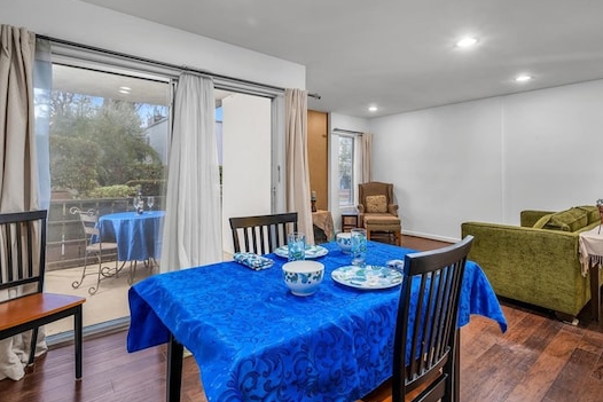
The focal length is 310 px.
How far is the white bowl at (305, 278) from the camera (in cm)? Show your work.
Edge pixels: (282, 273), (324, 273)
Actual size ~ 15.1 cm
Size in pixels = 324 - 282 = 42 px
Distance from the camera = focal length * actual size / size in pixels = 310 * 15.1 / 42 = 111.5 cm
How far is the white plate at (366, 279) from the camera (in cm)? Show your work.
Edge pixels: (331, 277), (402, 277)
Actual size ~ 29.7 cm
Size in pixels = 402 - 331 = 71 px
Distance from the camera = focal length * actual size / size in pixels = 310 * 29.7 / 71 = 129.7 cm
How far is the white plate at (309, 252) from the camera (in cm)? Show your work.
Edge pixels: (272, 251), (328, 251)
Actual size ~ 29.9 cm
Size in pixels = 328 - 272 = 56 px
Distance from the camera = focal length * actual size / size in pixels = 310 * 29.9 / 56 = 165.5 cm
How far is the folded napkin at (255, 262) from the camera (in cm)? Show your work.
Edge pixels: (233, 256), (272, 266)
Actual size ~ 19.8 cm
Size in pixels = sqrt((272 - 233)**2 + (266 - 256)**2) = 40 px
Distance from the camera = focal length * actual size / size in pixels = 310 * 19.8 / 40 = 153.4 cm
